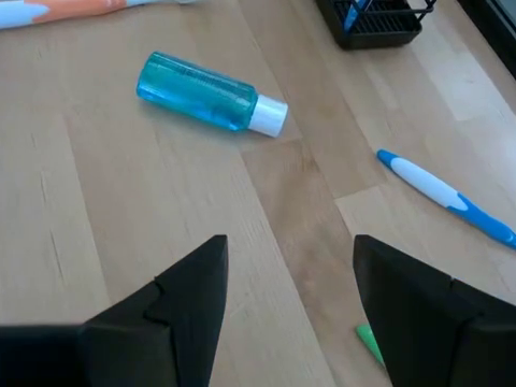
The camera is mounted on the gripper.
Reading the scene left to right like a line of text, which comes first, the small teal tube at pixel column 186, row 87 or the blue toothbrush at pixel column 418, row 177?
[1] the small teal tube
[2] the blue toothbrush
[1] the small teal tube
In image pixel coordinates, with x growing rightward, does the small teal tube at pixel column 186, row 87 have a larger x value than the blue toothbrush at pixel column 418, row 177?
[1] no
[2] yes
[1] no
